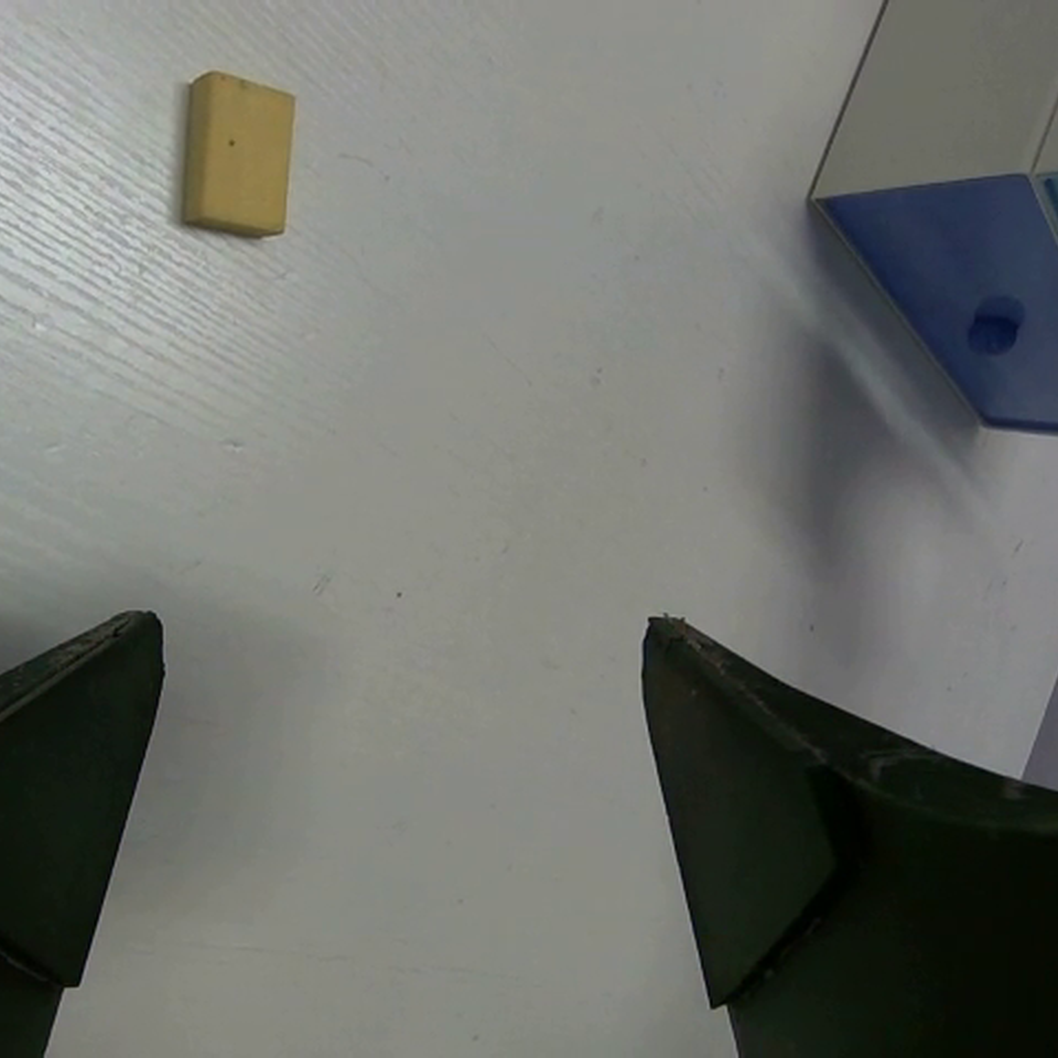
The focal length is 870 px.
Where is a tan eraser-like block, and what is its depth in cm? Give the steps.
Pixel: (241, 120)
Edges: (232, 231), (244, 80)
Size in pixels = sqrt((244 - 232)^2 + (231 - 80)^2) = 151 px
Physical size: about 3.4 cm
Depth = focal length * physical size / size in pixels = 870 * 3.4 / 151 = 19.6 cm
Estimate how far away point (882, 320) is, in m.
0.407
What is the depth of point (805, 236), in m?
0.358
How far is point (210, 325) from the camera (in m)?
0.217
